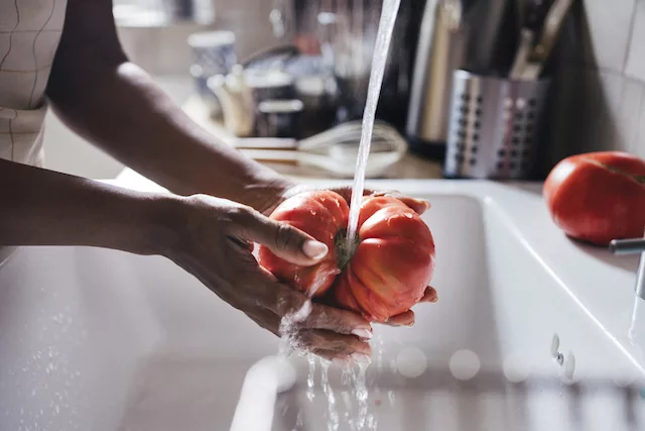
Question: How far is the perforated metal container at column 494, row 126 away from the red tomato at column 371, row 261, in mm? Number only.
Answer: 413

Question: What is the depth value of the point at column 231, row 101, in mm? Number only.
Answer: 1300

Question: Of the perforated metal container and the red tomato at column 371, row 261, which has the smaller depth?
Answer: red tomato

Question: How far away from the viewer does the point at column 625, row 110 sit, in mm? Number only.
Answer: 1010

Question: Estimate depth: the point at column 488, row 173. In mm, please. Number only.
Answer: 1095

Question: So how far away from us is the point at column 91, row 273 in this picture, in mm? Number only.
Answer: 963

